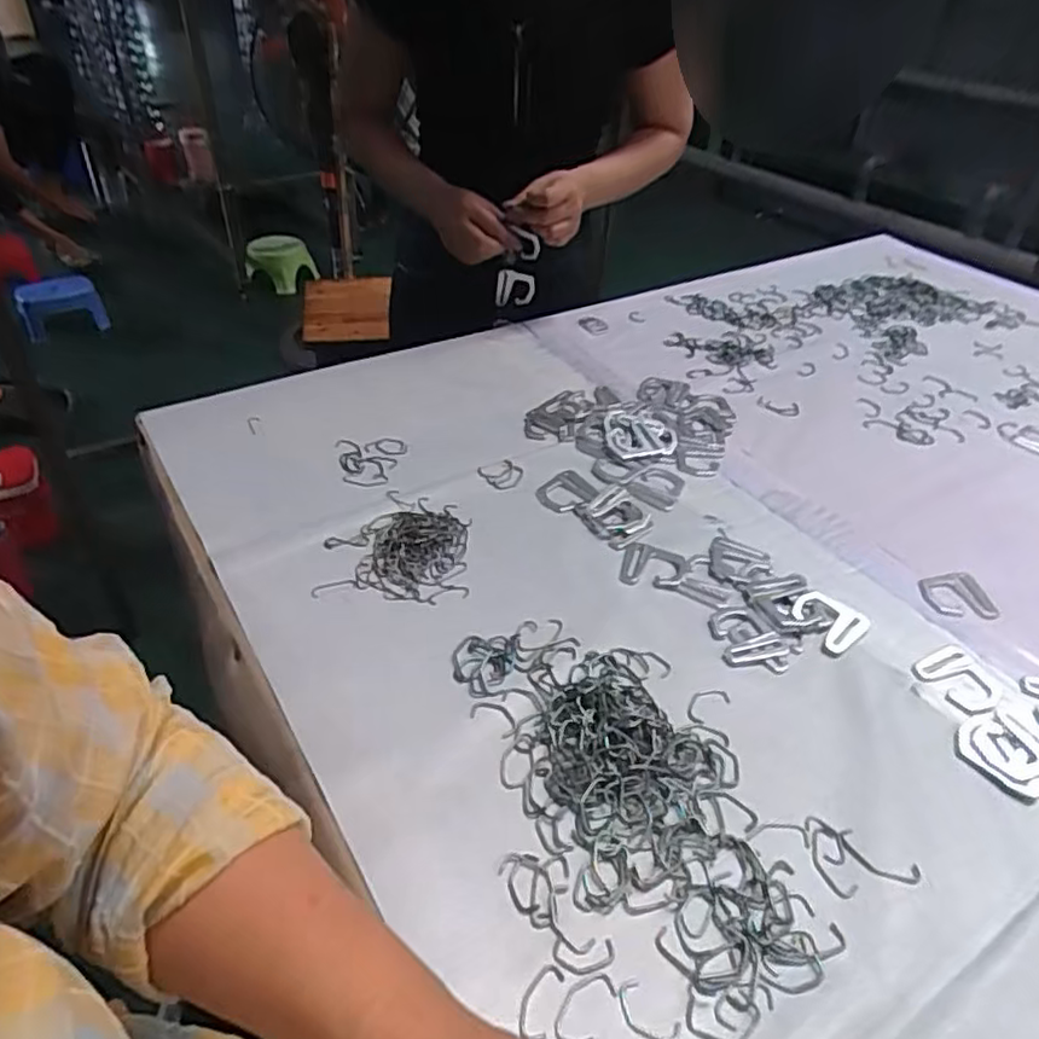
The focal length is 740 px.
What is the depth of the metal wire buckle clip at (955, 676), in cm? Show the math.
Edge pixels: (916, 661), (995, 707)
Real span ≈ 6.5 cm
Span in pixels = √((995 − 916)² + (707 − 661)²) = 91 px
Distance from the camera = focal length × real span / span in pixels = 740 × 6.5 / 91 = 52.9 cm
